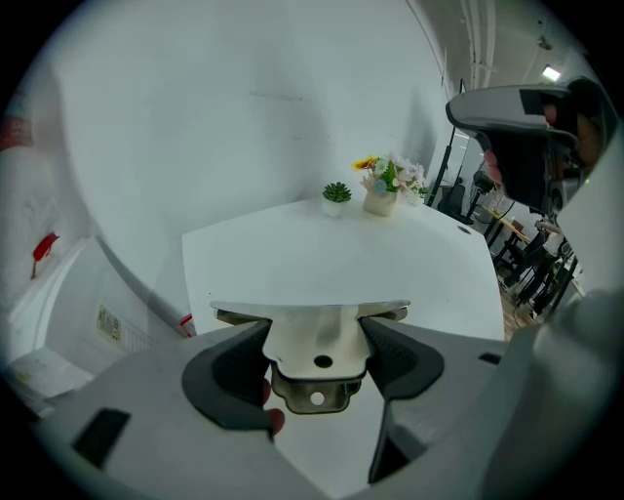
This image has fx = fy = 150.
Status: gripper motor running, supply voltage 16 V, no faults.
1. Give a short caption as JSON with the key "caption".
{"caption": "A gripper holding a metal part near a white table with potted plants"}
2. What distance separates the spot at pixel (391, 187) from the camera? No need to be exact. Tell me briefly.
About 35 cm from the camera.
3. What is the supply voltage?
The supply voltage is 16 V.
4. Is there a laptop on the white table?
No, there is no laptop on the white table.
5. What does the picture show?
A wide-angle view shows a gripper holding a shiny metal piece in front of a white table with a small green plant and a pot of colourful flowers against a white wall.
